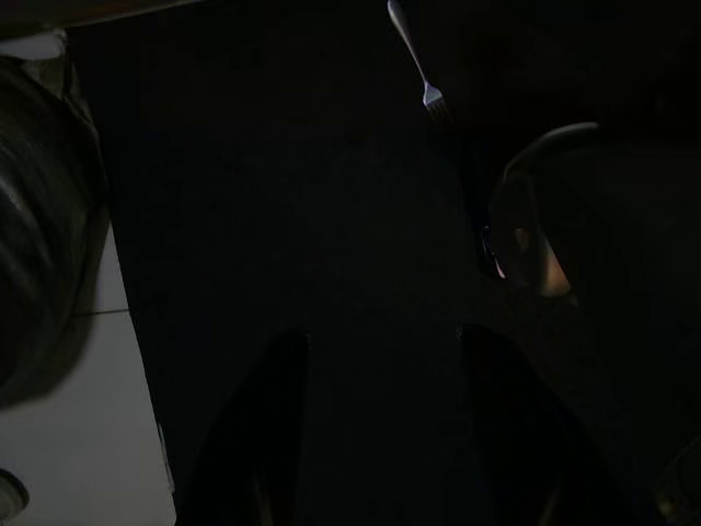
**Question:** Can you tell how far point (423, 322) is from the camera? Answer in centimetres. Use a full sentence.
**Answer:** Along the camera's viewing axis, point (423, 322) is 65.5 cm out.

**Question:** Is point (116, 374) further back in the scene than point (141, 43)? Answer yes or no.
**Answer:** Yes.

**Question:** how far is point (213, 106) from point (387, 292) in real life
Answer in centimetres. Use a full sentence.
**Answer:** The actual distance between point (387, 292) and point (213, 106) is close to 35.8 cm.

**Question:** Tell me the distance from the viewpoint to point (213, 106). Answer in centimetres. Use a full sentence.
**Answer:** Relative to the camera, point (213, 106) sits at a depth of 62.5 cm.

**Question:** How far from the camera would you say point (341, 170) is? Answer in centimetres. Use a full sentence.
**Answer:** The picture puts point (341, 170) at a depth of 62.2 cm.

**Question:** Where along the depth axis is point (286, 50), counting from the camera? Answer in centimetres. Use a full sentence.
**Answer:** In camera coordinates, point (286, 50) has a depth of 59.6 cm.

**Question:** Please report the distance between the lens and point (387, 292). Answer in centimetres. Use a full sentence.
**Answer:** The z-distance from the camera to point (387, 292) is 65.2 cm.

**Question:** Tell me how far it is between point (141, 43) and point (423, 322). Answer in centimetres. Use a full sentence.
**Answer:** Measured point to point, point (141, 43) and point (423, 322) are 55.6 cm apart.

